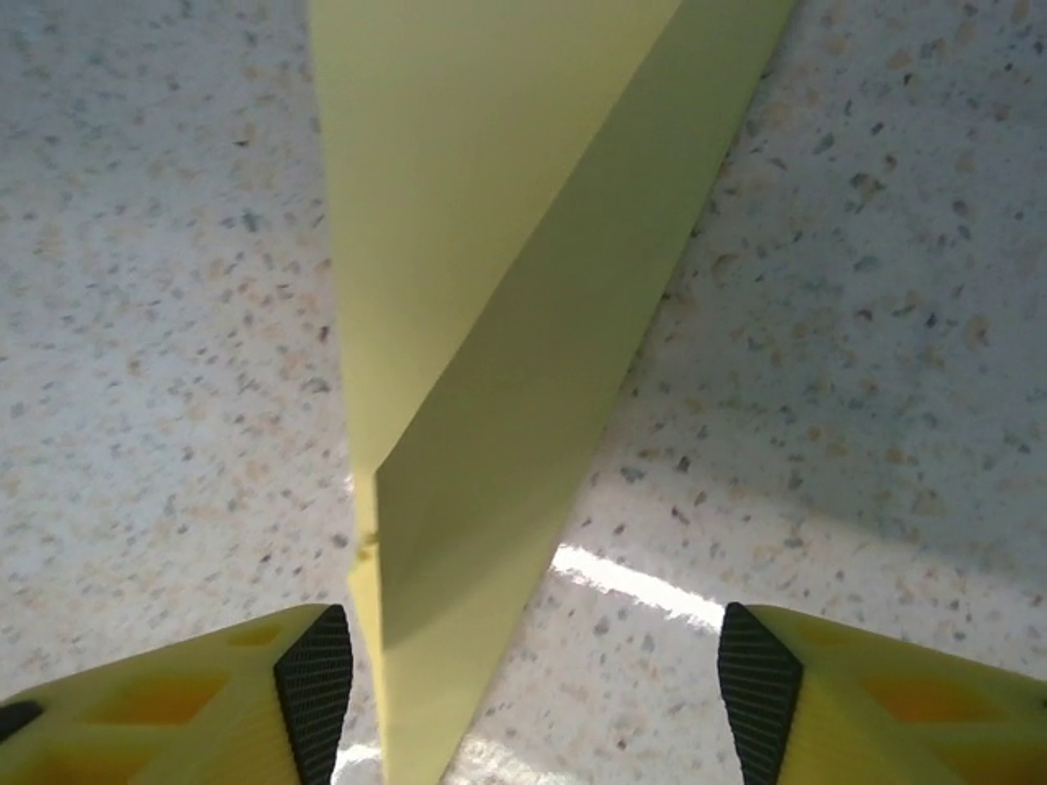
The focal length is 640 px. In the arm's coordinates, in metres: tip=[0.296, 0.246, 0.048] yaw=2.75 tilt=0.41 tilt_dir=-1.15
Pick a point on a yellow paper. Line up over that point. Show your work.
Yellow paper: pixel (525, 151)
Spot straight below the gripper: (592, 537)
Gap right in the image ≈ -0.014 m
Gap up in the image ≈ 0.075 m
Image right, in the arm's axes = (cos(yaw), sin(yaw)) = (cos(2.75), sin(2.75)) = (-0.924, 0.382)
Image up, in the arm's axes = (-sin(yaw), cos(yaw)) = (-0.382, -0.924)
Move = gap right × image right + gap up × image up = -0.014 × (-0.924, 0.382) + 0.075 × (-0.382, -0.924) = (-0.016, -0.075) m
New position = tip + move = (0.296, 0.246) + (-0.016, -0.075) = (0.280, 0.171) m
Length of the move = √((-0.016)² + (-0.075)²) = 0.077 m
Lined up before the move (within 0.02 m)? 0.077 ≥ 0.02, so no
